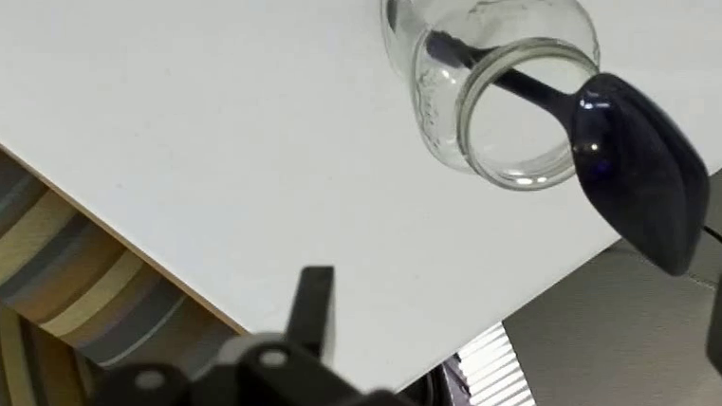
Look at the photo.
Input: Does the point at 9,160 or the point at 61,367 sit farther from the camera?
Output: The point at 61,367 lies farther out.
Input: Figure out the depth difference between the point at 574,316 and the closer point at 86,352
Measure in m. No need to be exact.
Output: Looks like 0.45 metres.
Input: Could you estimate how far the point at 155,304 is from the camera, in m? No need to be exact.
Output: I'd estimate 0.56 metres.
Input: Check which of the point at 467,365 and the point at 279,316 is farther from the camera.
Output: The point at 467,365 sits farther back.
